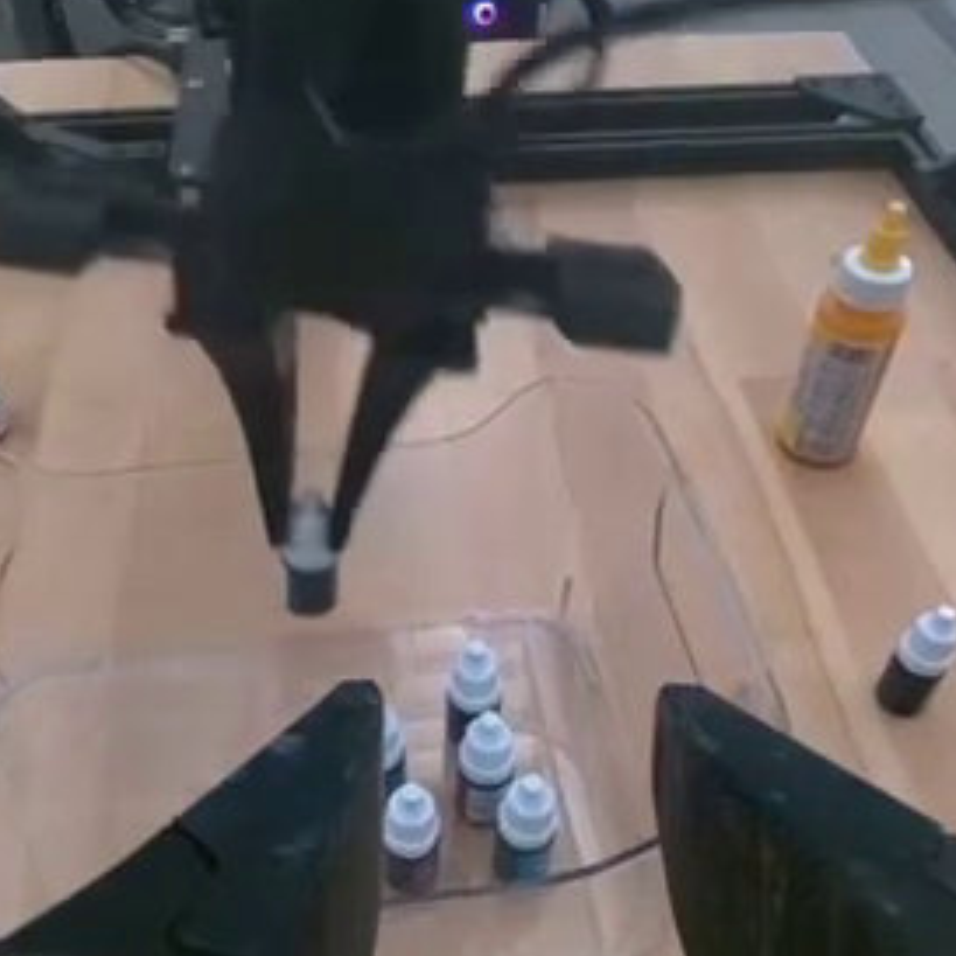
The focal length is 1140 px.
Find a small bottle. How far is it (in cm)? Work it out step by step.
Position in the image: (863, 309)
Edge pixels: (804, 462), (905, 204)
Span in pixels = sqrt((905 - 804)^2 + (462 - 204)^2) = 277 px
Actual span: about 11.5 cm
Distance = focal length * actual span / span in pixels = 1140 * 11.5 / 277 = 47.3 cm
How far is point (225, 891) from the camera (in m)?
0.067
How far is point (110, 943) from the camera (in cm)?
6.1
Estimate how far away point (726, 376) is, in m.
0.556
